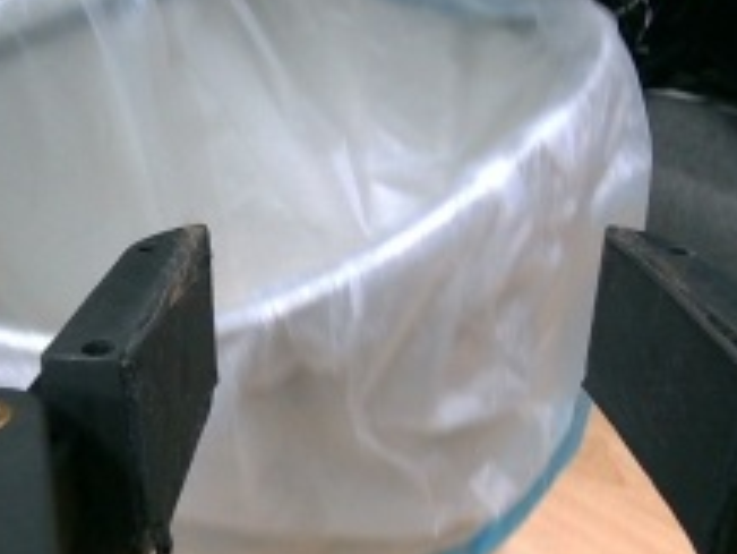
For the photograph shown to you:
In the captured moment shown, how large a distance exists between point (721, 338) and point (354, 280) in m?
0.07

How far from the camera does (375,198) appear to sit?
318 mm

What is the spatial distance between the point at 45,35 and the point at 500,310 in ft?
0.61

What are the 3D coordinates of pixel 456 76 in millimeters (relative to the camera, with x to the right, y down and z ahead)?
(31, -71, 260)

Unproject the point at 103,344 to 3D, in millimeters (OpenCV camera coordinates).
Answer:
(-26, 7, 73)

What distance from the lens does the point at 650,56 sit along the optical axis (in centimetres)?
189.9

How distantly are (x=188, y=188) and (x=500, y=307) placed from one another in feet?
0.65

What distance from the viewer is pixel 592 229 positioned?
0.19 meters

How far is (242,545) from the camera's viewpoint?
0.491 feet

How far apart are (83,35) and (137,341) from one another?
223 millimetres

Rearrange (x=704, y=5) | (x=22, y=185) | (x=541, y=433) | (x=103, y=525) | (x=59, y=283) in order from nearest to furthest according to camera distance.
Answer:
(x=103, y=525) < (x=541, y=433) < (x=22, y=185) < (x=59, y=283) < (x=704, y=5)

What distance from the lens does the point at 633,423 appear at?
9.7cm

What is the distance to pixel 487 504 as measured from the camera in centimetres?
19.8

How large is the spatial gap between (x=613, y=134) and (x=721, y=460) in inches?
4.84

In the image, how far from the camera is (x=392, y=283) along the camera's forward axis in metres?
0.14

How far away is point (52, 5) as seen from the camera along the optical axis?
0.25 m

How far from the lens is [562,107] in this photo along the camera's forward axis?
6.72 inches

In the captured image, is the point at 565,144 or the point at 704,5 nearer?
the point at 565,144

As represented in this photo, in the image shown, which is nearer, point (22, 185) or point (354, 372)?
point (354, 372)

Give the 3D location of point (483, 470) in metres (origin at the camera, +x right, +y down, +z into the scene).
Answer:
(0.030, 0.050, 0.192)

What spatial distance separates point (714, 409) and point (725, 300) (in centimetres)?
1.3

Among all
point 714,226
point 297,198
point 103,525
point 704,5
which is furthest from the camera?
point 704,5

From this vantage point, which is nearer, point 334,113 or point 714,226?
point 334,113
